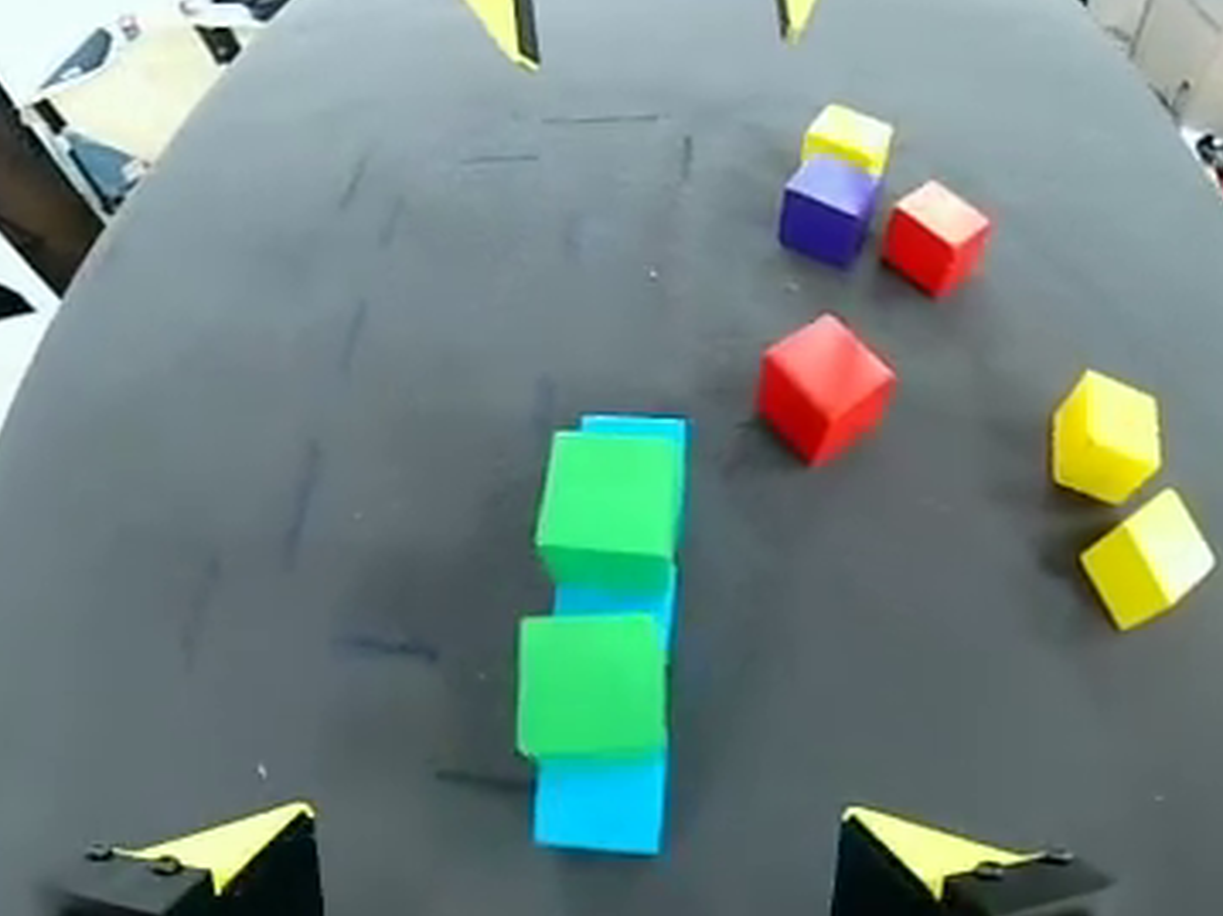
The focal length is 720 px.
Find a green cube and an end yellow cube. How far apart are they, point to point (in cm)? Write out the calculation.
Green cube: at (591, 669), depth ≈ 15.1 cm
End yellow cube: at (849, 134), depth ≈ 24.6 cm
Offset in the image plane ≈ 22.9 cm
Depth offset = 24.6 - 15.1 = 9.5 cm
Distance = √(offset in the image plane² + depth offset²) = √(22.9² + 9.5²) = 24.8 cm
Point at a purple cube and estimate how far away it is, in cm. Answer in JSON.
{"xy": [826, 199], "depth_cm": 23.2}
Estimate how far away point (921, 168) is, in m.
0.28
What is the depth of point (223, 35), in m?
0.77
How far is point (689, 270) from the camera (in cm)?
26.4
